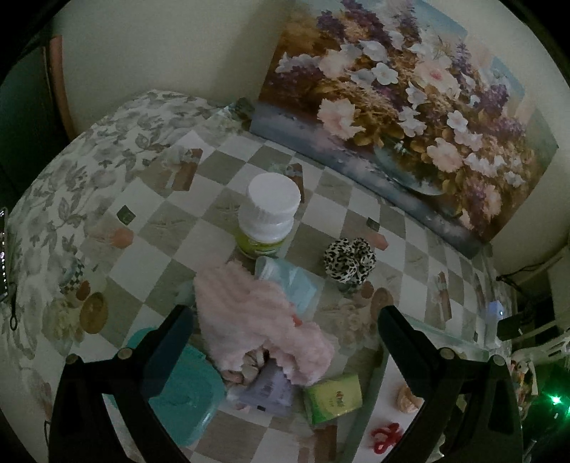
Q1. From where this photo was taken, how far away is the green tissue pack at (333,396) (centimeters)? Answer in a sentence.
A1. The camera is separated from the green tissue pack at (333,396) by 19.3 centimeters.

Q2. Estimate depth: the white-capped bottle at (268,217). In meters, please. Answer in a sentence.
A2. From the viewpoint of this photo, the white-capped bottle at (268,217) is 0.194 meters away.

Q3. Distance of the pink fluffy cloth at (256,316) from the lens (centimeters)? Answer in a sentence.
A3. In this image, the depth of the pink fluffy cloth at (256,316) is roughly 17.7 centimeters.

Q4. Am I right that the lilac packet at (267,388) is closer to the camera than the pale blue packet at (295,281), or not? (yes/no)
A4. yes

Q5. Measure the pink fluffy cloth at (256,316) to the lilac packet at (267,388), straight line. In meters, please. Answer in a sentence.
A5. A string stretched from the pink fluffy cloth at (256,316) to the lilac packet at (267,388) would measure 0.080 meters.

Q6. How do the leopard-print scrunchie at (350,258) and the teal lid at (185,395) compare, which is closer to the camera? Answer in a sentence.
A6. Of the two, the leopard-print scrunchie at (350,258) and the teal lid at (185,395), the one nearest the camera is the teal lid.

